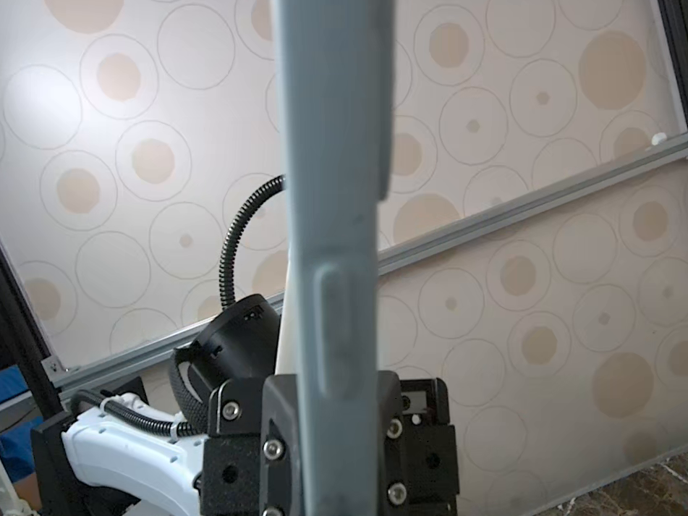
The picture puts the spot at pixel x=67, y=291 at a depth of 738 mm.
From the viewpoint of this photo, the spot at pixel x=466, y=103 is 713 mm away.
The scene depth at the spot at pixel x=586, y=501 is 681 mm.
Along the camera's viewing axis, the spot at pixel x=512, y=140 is 718 mm out.
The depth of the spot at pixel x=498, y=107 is 714 mm.
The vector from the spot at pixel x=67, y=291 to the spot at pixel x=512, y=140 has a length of 683 mm.
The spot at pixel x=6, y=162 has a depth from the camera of 720 mm.
